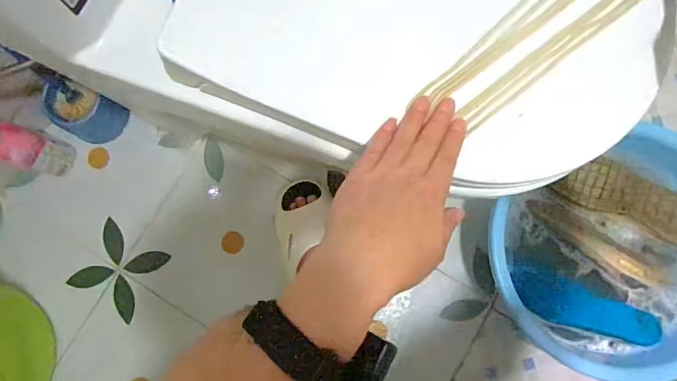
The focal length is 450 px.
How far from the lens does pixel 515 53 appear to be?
40.3 cm

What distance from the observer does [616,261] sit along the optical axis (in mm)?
743

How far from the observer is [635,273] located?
2.421ft

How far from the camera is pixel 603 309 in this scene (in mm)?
746

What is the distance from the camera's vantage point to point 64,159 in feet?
2.50

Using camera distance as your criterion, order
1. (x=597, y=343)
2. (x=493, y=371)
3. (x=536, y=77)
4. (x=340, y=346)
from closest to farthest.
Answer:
(x=340, y=346)
(x=536, y=77)
(x=597, y=343)
(x=493, y=371)

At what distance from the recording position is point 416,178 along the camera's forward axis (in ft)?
1.13

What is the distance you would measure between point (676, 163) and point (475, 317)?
0.40 m

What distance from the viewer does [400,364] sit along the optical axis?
79.6 centimetres

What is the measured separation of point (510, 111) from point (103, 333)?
30.07 inches

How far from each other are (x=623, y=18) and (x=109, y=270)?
828 millimetres

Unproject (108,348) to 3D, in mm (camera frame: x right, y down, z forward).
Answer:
(-418, 286, 792)

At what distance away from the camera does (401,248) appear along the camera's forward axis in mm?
307

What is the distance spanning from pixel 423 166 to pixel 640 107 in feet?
0.72

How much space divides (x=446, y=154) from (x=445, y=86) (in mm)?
71

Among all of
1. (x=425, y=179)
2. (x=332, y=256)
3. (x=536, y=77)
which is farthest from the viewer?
(x=536, y=77)

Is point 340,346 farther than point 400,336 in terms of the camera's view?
No

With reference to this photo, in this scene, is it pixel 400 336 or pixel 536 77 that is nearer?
pixel 536 77

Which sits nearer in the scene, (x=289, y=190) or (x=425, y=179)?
(x=425, y=179)

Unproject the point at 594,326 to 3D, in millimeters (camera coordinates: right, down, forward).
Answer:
(410, 218, 745)

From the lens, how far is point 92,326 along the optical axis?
0.78 meters

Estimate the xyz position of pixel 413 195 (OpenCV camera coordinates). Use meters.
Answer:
(0.055, 0.003, 0.335)

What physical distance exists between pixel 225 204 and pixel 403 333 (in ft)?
1.32
